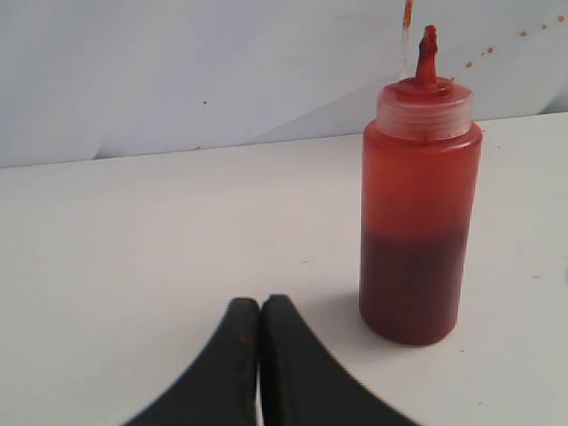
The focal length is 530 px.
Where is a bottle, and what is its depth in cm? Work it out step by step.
Position in the image: (416, 196)
Edges: (362, 180), (475, 190)
Size in the image = √((475 - 362)² + (190 - 180)²) = 113 px
Physical size ≈ 6.7 cm
Depth = focal length × physical size / size in the image = 530 × 6.7 / 113 = 31.4 cm
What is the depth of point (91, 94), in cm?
64.6
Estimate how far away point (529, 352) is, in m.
0.358
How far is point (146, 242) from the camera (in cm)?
51.3
